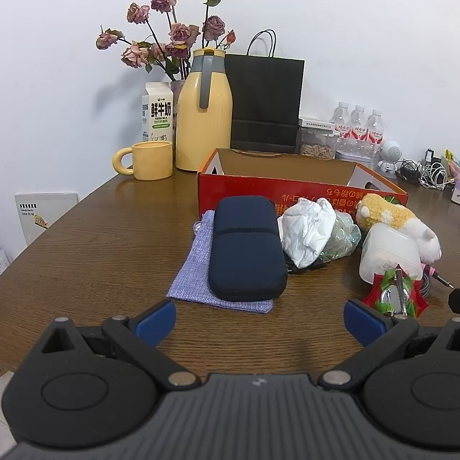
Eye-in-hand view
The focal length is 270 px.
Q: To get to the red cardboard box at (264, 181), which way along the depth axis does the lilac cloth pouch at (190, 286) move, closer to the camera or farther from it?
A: farther
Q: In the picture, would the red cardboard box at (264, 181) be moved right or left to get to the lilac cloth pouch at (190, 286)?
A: left
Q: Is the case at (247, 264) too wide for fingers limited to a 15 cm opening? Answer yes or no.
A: no
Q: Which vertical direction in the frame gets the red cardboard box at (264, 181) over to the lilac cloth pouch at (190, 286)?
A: down
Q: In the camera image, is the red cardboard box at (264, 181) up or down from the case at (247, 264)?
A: up
